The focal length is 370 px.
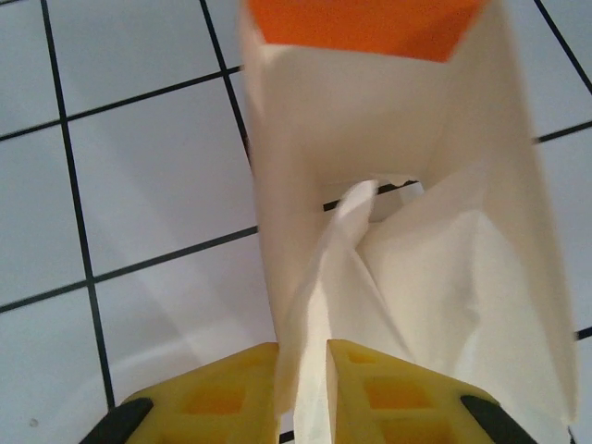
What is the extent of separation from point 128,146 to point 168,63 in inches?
2.32

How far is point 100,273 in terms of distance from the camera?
191 millimetres

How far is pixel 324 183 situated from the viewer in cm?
19.9

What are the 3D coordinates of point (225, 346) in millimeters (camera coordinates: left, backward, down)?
(35, -180, 59)

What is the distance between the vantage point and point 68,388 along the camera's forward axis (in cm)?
17.7

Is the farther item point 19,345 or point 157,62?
point 157,62

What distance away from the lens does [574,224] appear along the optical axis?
0.623 ft

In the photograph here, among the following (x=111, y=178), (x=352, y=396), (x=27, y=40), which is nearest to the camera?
(x=352, y=396)

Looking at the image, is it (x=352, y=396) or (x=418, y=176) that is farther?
(x=418, y=176)

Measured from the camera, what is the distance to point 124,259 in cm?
19.3

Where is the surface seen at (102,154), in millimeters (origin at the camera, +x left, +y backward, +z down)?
(111, -209, -41)

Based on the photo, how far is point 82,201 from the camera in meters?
0.202

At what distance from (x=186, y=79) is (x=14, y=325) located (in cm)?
16.4

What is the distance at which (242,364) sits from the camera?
0.248 feet

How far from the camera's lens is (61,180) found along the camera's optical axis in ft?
0.674

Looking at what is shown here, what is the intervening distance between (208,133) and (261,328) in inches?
4.45

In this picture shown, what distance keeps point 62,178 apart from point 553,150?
0.276 m

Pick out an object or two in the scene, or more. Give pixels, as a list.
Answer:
- orange dripper [361, 23]
- white coffee filter [444, 277]
